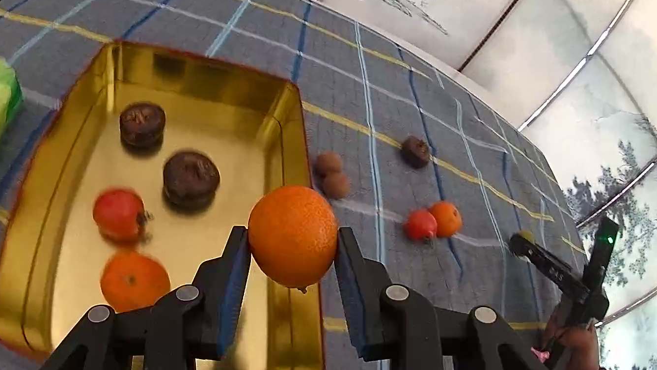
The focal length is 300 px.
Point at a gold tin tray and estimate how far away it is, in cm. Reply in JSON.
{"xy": [295, 139], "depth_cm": 23.5}
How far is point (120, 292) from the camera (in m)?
0.125
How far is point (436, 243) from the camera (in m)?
0.274
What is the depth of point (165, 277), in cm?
14.7
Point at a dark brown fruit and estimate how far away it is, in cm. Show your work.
Pixel: (416, 152)
Endpoints: (403, 140), (428, 165)
Span in the image = √((428 − 403)² + (165 − 140)²) = 35 px
Physical span ≈ 4.1 cm
Distance = focal length × physical span / span in the image = 300 × 4.1 / 35 = 35.1 cm
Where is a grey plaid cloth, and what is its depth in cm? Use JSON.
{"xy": [394, 80], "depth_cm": 46.6}
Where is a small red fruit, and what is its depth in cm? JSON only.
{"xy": [119, 215], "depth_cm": 15.5}
